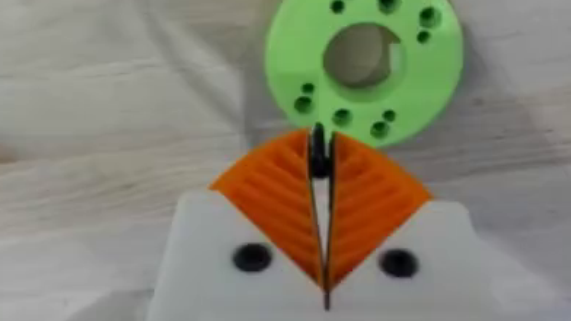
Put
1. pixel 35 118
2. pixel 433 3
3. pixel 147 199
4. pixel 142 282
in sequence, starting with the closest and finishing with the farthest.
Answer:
pixel 433 3
pixel 35 118
pixel 147 199
pixel 142 282

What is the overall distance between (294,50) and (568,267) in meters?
0.213

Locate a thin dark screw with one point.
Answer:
(318,149)

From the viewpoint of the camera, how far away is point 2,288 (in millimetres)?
339

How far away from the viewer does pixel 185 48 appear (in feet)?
0.841

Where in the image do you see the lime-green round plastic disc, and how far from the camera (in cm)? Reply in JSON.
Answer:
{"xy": [364, 47], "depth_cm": 24.9}

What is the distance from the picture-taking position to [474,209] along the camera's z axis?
0.967 feet

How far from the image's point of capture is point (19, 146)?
0.289m

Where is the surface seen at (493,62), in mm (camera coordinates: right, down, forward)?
(101, -48, 252)

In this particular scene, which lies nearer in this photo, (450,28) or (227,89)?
(450,28)

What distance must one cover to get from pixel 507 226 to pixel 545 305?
6.7 cm

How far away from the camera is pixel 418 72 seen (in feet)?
0.771

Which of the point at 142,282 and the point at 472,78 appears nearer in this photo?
the point at 472,78

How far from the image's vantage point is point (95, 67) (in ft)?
0.865

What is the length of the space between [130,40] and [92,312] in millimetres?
182

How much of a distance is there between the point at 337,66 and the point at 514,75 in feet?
0.288

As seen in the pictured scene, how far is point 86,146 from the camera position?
28.7 centimetres

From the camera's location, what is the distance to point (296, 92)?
0.243m

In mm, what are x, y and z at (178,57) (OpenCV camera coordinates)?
(-52, -50, 259)
